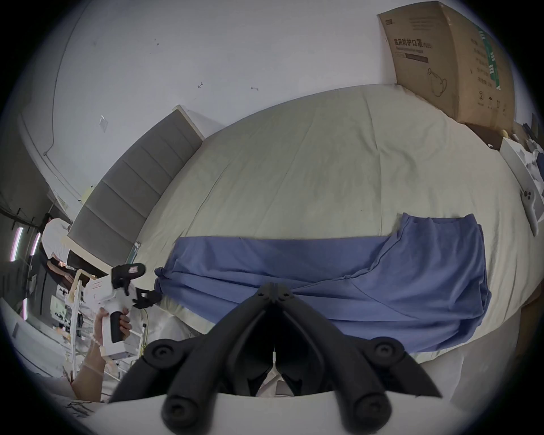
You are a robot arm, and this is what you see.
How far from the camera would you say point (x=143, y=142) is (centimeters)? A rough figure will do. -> 70 centimeters
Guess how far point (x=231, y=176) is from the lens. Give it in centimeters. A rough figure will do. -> 51 centimeters
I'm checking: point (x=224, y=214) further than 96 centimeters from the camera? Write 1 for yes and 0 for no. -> 0
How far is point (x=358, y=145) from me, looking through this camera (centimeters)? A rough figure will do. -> 35 centimeters
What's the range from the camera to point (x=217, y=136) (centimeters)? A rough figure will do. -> 99 centimeters
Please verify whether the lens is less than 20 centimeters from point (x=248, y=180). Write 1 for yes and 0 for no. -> 0
